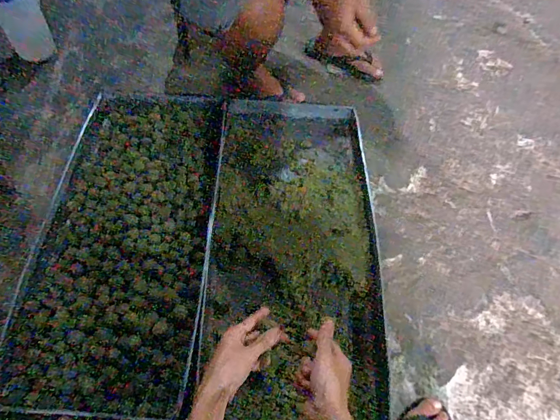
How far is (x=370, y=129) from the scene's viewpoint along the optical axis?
1.057 meters

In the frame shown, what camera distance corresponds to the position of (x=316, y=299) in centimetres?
78.6

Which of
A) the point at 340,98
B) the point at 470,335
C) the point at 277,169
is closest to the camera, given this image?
the point at 470,335

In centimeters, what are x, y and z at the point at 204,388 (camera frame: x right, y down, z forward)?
(-9.9, 23.3, 46.5)

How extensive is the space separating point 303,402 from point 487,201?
75.2 cm

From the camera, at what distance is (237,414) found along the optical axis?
0.462 metres

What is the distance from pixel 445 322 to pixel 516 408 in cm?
19.2

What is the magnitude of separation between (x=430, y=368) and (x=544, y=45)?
3.776 ft

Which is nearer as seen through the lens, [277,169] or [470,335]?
[470,335]

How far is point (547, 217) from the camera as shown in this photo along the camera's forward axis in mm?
962

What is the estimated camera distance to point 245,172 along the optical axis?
0.907 metres

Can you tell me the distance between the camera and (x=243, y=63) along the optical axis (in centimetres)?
103.8

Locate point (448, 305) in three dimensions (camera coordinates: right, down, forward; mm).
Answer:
(363, 210, 822)

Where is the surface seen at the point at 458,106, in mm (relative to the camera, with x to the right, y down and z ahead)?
(528, -305, 1164)

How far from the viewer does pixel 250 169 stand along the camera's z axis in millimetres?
921

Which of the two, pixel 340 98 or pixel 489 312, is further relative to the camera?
pixel 340 98

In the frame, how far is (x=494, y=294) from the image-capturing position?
0.840m

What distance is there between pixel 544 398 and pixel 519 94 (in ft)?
2.871

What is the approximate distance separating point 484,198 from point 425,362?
46.6 cm

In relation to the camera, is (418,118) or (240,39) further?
(418,118)

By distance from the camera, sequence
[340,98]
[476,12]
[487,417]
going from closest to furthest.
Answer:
1. [487,417]
2. [340,98]
3. [476,12]

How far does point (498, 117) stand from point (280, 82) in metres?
0.644

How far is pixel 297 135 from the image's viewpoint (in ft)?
3.406
